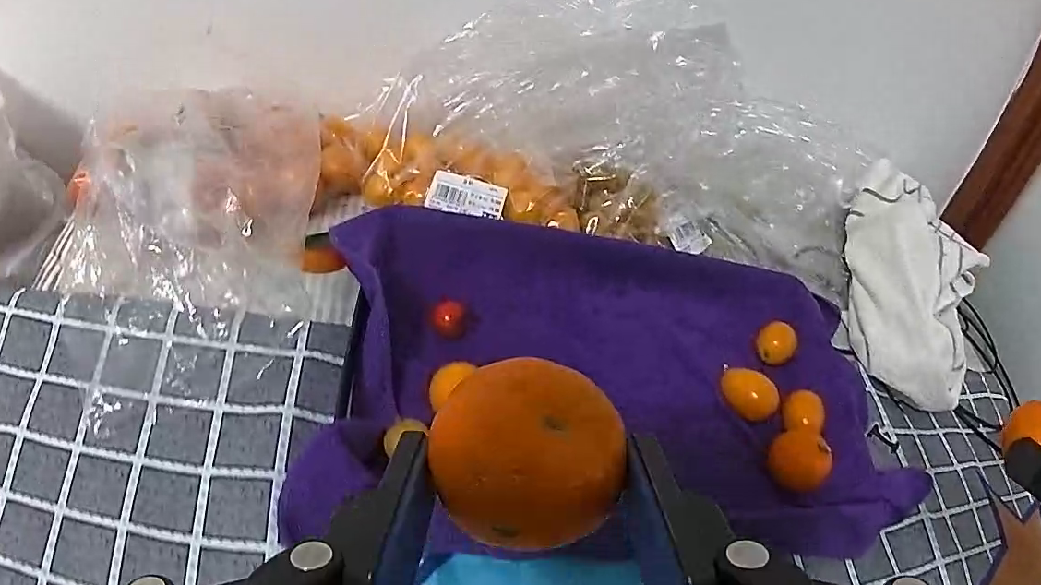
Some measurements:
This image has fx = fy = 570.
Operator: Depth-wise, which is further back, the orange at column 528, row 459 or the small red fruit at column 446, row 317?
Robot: The small red fruit
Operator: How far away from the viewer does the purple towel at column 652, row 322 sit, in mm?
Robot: 399 mm
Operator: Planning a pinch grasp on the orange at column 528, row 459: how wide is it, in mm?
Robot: 39 mm
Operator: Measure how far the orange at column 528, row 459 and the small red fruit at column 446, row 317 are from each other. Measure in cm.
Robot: 23.9 cm
